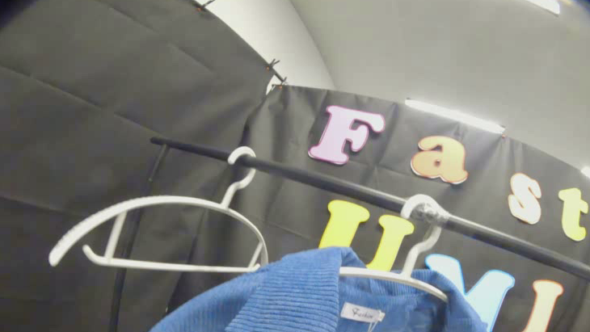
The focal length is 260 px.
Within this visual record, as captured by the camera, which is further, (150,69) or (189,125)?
(189,125)

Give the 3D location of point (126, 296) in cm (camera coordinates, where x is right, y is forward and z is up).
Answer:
(-63.0, 67.7, -49.7)

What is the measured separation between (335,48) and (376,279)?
9.538 ft

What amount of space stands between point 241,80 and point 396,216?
101.2 centimetres

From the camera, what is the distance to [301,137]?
46.73 inches

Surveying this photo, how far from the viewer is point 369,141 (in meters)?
1.099

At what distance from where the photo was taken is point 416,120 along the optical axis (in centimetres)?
109.7

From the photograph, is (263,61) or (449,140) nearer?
(449,140)

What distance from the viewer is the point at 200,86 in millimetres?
1023

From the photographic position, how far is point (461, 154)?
0.926 meters

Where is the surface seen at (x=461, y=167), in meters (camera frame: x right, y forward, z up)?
(0.676, 0.897, 0.029)

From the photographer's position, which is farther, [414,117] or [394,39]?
[394,39]

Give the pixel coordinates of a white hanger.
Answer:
[400,279]

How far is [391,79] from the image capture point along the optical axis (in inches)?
107.33

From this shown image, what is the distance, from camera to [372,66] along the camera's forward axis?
2.649 m

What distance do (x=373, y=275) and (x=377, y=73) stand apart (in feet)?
9.886

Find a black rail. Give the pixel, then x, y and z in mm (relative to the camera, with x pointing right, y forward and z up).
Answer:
(343, 187), at (54, 280, -26)

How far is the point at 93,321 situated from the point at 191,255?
0.543 m

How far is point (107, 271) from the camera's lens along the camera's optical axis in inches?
26.10
